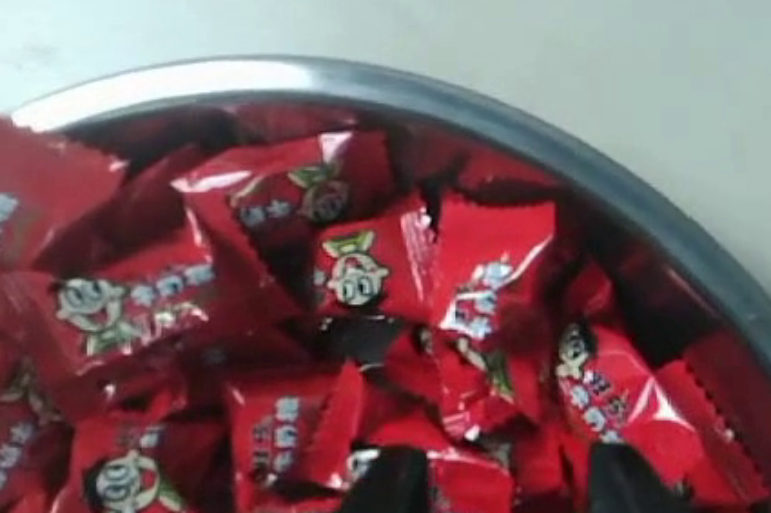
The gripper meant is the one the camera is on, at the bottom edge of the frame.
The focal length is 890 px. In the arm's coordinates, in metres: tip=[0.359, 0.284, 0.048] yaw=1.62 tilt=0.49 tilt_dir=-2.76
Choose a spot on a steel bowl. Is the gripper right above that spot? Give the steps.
Steel bowl: pixel (679, 276)
Going straight down, the gripper lands at: (545, 468)
Offset right in the picture ≈ 0.024 m
Offset up in the picture ≈ 0.034 m
Picture right, in the arm's axes = (cos(yaw), sin(yaw)) = (cos(1.62), sin(1.62)) = (-0.049, 0.999)
Picture up, in the arm's axes = (-sin(yaw), cos(yaw)) = (-0.999, -0.049)
Move = offset right · picture right + offset up · picture up = 0.024 · (-0.049, 0.999) + 0.034 · (-0.999, -0.049) = (-0.035, 0.022) m
Target = tip + move = (0.359, 0.284) + (-0.035, 0.022) = (0.324, 0.306) m
Length of the move = √((-0.035)² + 0.022²) = 0.041 m
Lined up (within 0.02 m)? 0.041 ≥ 0.02, so no
